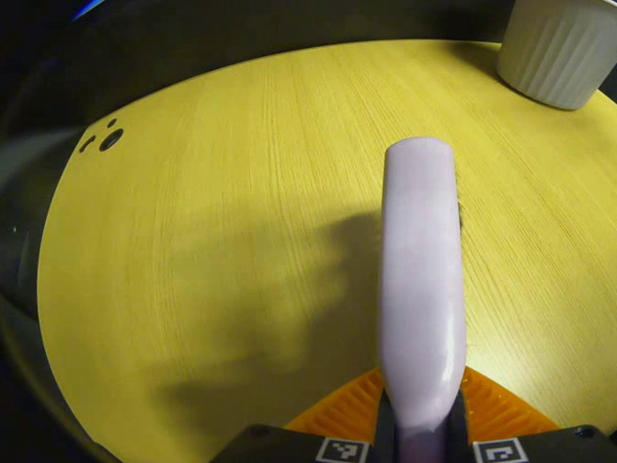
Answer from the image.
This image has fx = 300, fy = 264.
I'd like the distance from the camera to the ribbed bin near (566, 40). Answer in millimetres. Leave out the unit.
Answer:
163
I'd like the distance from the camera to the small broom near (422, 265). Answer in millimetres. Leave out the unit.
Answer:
105
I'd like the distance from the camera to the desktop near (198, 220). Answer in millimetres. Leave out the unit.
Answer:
241
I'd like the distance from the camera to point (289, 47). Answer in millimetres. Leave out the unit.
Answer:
364
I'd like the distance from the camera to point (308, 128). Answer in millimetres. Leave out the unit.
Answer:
271
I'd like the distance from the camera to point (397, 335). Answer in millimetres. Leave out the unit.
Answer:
99
